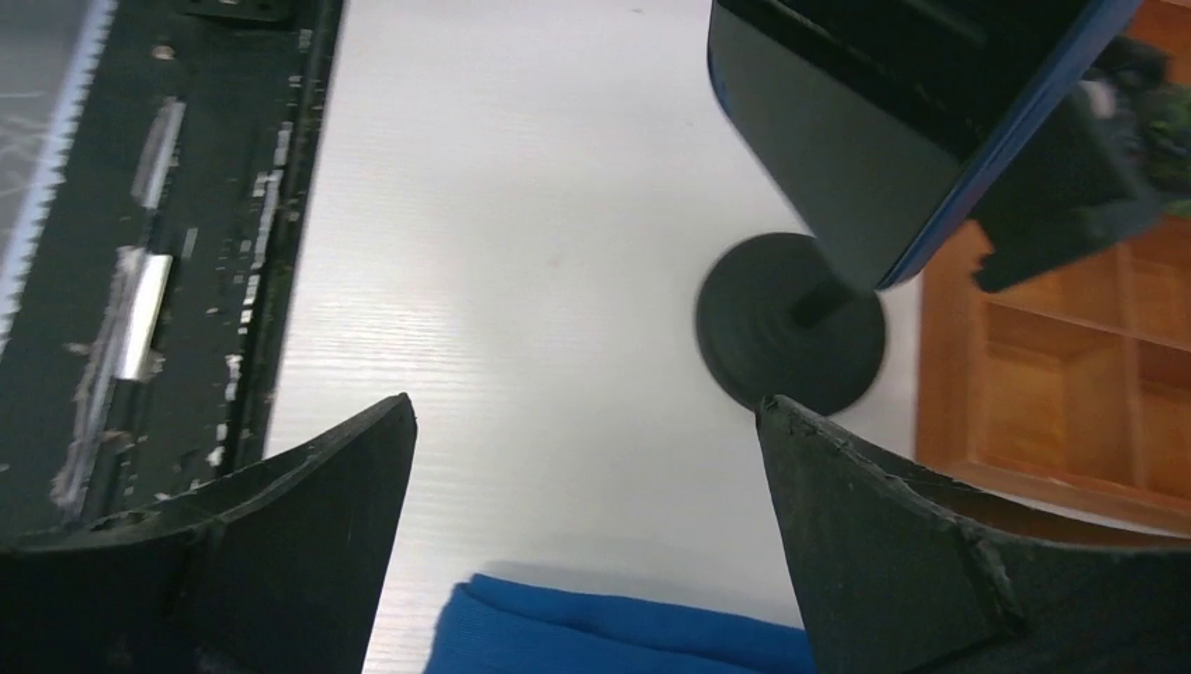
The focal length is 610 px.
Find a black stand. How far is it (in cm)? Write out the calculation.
Position in the image: (787, 329)
Opposite edges: (697, 315), (884, 329)
Size in the image = √((884 − 697)² + (329 − 315)²) = 188 px
Actual size ≈ 10.8 cm
Distance from the camera = focal length × actual size ÷ size in the image = 610 × 10.8 ÷ 188 = 35.0 cm
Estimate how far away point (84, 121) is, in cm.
34.4
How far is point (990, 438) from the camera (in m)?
0.34
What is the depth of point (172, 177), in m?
0.34
